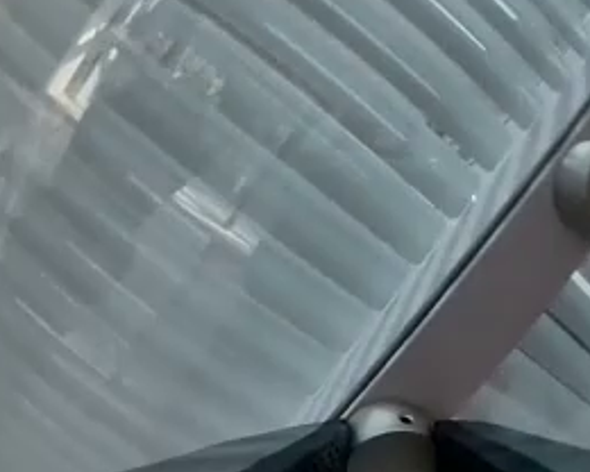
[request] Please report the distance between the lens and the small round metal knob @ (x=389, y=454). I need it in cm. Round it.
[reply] 9 cm
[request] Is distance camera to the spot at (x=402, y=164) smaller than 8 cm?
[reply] nope
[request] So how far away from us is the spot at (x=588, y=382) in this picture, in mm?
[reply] 133 mm
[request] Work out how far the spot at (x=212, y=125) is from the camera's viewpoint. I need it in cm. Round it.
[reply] 13 cm
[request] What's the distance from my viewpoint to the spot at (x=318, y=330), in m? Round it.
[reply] 0.14 m
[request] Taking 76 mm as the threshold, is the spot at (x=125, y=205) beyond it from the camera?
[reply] yep
